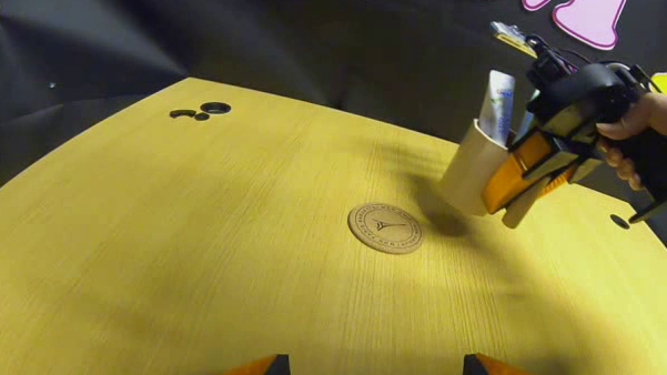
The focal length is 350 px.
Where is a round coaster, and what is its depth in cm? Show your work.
Position in the image: (386, 227)
Endpoints: (347, 217), (422, 239)
Span in pixels = √((422 − 347)² + (239 − 217)²) = 78 px
Physical span ≈ 8.5 cm
Depth = focal length × physical span / span in pixels = 350 × 8.5 / 78 = 38.1 cm
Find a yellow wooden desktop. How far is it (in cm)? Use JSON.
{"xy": [173, 274], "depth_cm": 23.9}
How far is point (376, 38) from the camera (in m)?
0.524
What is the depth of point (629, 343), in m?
0.318
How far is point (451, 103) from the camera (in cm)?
61.5
